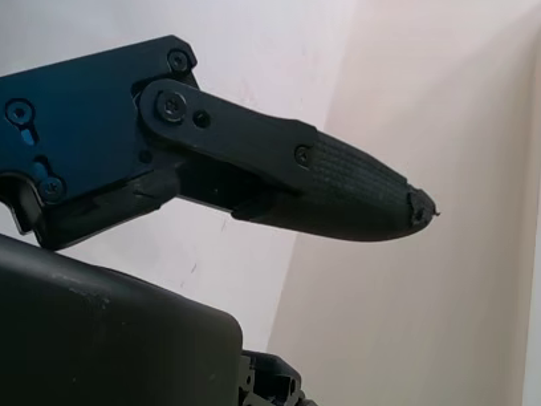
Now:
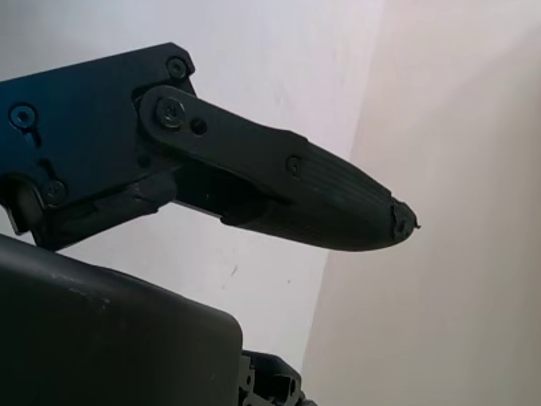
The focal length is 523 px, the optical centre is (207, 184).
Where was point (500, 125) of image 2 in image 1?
[467, 126]
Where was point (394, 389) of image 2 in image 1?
[357, 385]
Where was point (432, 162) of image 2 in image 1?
[400, 162]
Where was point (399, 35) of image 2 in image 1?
[372, 33]
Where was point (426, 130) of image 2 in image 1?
[395, 130]
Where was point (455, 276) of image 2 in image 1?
[419, 275]
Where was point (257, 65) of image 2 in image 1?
[224, 65]
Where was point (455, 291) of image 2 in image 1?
[418, 289]
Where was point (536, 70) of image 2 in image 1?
[503, 73]
